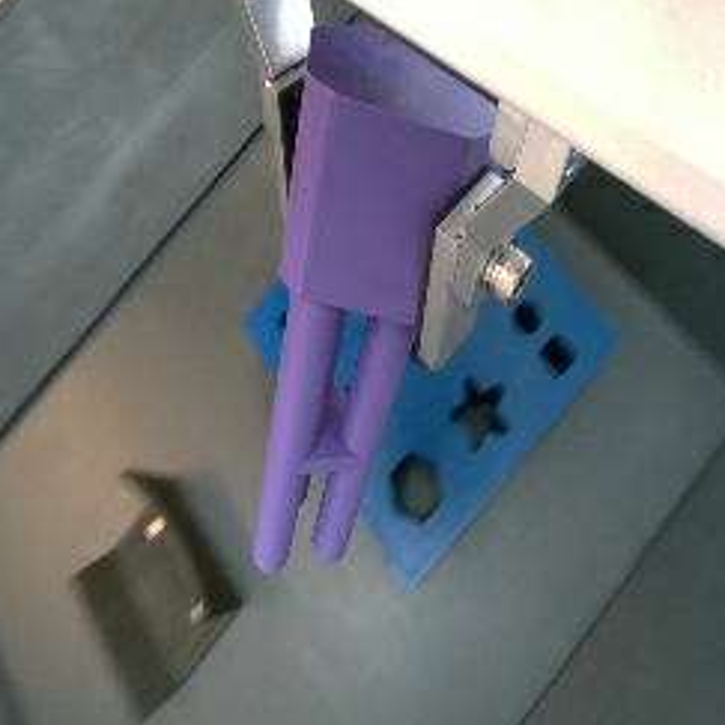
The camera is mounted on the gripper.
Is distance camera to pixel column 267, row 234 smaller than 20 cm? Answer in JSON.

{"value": false}

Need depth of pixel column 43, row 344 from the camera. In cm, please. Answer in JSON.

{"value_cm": 49.0}

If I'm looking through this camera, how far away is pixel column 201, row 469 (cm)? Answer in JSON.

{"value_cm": 46.0}

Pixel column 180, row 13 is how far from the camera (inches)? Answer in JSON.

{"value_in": 18.4}

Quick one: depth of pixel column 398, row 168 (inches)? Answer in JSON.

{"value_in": 4.4}

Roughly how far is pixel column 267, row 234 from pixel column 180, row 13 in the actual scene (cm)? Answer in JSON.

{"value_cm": 18.9}

